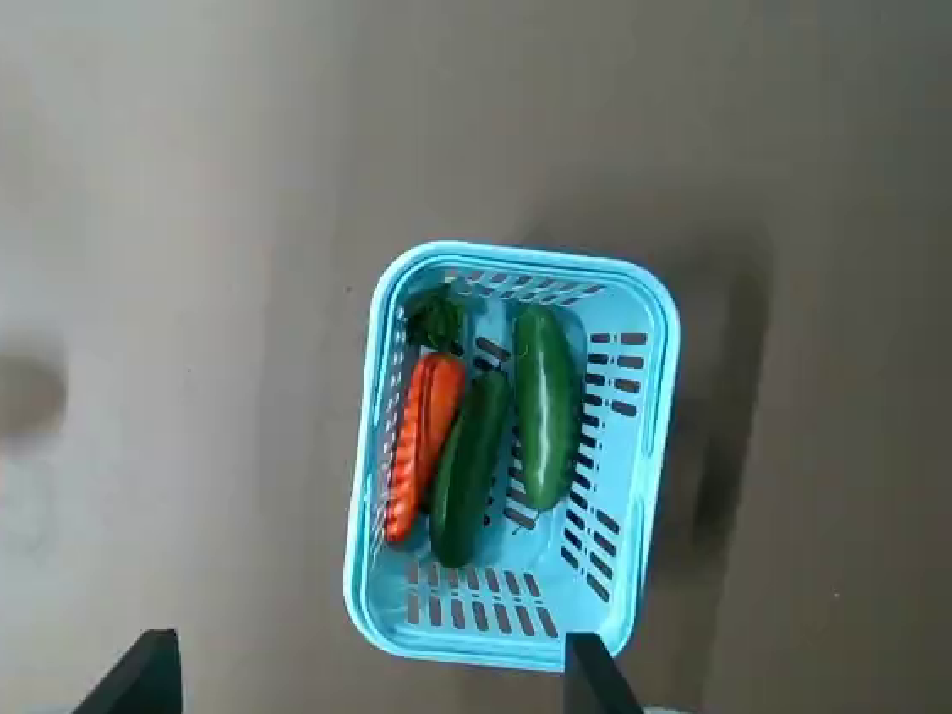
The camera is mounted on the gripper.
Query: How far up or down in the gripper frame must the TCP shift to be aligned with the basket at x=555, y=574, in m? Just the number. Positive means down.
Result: 0.130
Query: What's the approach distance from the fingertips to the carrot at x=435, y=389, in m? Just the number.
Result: 0.379
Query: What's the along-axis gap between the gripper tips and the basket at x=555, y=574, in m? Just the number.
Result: 0.385
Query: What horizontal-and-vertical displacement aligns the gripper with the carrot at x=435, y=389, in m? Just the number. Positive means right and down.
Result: (0.025, -0.026)
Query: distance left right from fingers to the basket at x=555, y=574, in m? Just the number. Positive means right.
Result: 0.127
